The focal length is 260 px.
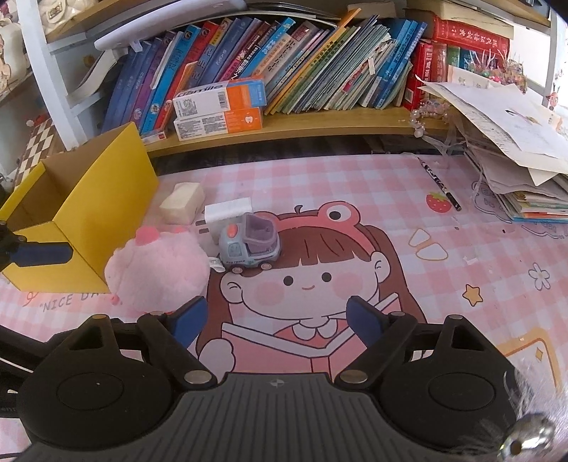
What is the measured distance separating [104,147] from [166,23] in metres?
0.212

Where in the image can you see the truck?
(249,243)

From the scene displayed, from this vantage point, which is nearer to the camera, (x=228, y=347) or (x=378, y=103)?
(x=228, y=347)

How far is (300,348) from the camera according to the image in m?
0.205

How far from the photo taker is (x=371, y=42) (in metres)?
0.327

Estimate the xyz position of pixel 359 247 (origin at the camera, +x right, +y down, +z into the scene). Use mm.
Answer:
(88, 10, 268)

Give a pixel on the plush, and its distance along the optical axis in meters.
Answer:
[160,267], 0.194 meters

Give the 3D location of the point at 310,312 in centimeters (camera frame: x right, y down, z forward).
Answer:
(3.1, 6.7, 22.6)

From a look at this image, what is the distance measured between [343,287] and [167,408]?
0.216 metres

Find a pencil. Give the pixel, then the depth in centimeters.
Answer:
[440, 185], 31.6 centimeters

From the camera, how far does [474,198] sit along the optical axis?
11.57 inches

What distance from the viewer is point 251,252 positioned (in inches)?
9.88

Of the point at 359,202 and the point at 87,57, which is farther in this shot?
the point at 87,57

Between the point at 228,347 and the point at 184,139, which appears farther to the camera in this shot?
the point at 184,139

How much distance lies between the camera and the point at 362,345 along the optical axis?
19.8 centimetres

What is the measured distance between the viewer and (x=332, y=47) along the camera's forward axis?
340mm

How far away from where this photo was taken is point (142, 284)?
0.198 meters

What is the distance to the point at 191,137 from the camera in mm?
405

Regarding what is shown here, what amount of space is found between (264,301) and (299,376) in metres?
0.188

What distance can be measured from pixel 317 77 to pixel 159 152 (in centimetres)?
29.8
